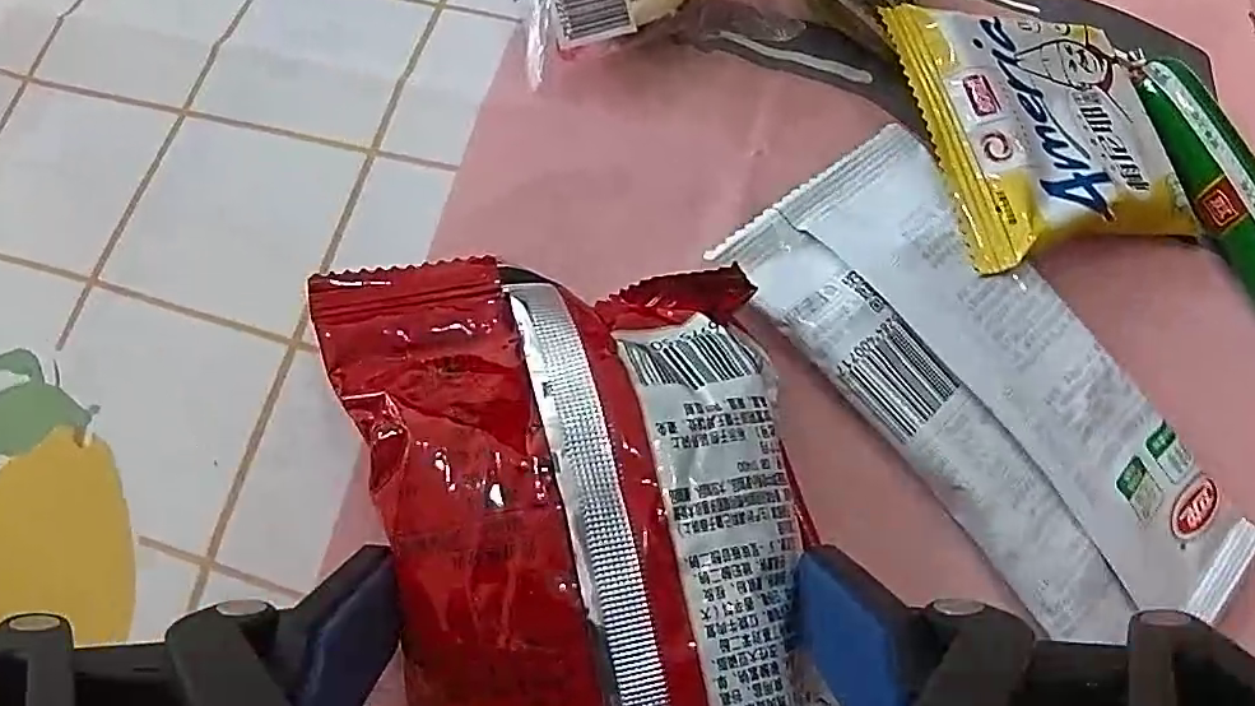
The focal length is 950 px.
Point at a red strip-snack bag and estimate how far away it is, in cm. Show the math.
Location: (594, 515)
Opposite edges: (400, 592), (798, 501)
Apparent size = √((798 - 400)² + (592 - 501)²) = 408 px
Actual size ≈ 6.4 cm
Distance = focal length · actual size / apparent size = 950 · 6.4 / 408 = 14.9 cm
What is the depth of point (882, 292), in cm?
19.0
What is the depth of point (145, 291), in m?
0.18
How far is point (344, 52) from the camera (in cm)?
21.7
